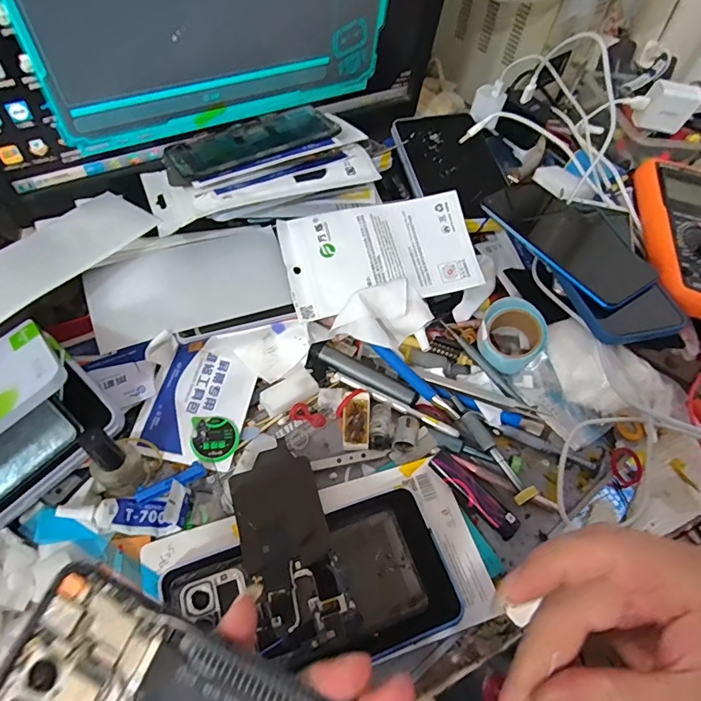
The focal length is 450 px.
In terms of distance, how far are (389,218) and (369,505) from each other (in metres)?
0.265

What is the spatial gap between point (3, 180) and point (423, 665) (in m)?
0.499

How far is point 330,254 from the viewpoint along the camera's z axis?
0.414 metres

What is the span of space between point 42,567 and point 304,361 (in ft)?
0.792

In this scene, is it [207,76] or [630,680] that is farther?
[207,76]

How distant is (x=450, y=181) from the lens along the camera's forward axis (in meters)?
0.493

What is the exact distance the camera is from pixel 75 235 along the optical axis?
0.385 m

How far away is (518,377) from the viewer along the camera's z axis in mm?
416

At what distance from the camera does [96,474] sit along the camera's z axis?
1.015 ft

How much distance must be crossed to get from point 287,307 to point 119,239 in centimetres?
15.2

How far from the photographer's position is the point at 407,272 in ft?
1.379

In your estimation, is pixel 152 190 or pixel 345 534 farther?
pixel 152 190

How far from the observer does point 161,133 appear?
0.420 metres

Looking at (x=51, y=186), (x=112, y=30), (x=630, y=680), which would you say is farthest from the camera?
(x=51, y=186)

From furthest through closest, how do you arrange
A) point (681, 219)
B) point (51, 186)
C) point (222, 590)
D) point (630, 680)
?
point (681, 219) > point (51, 186) > point (222, 590) > point (630, 680)

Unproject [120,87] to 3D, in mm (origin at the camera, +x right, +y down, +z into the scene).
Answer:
(-191, -218, 379)

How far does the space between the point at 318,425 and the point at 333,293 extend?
0.119 meters

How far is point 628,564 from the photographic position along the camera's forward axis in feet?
0.552

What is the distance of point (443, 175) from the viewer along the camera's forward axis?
0.502m

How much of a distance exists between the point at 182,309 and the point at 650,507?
428mm

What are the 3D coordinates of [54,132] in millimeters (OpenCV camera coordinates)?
(-244, -179, 373)

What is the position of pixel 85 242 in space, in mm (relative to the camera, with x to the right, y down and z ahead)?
(-224, -91, 379)

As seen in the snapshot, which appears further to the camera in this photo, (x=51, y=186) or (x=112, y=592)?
(x=51, y=186)
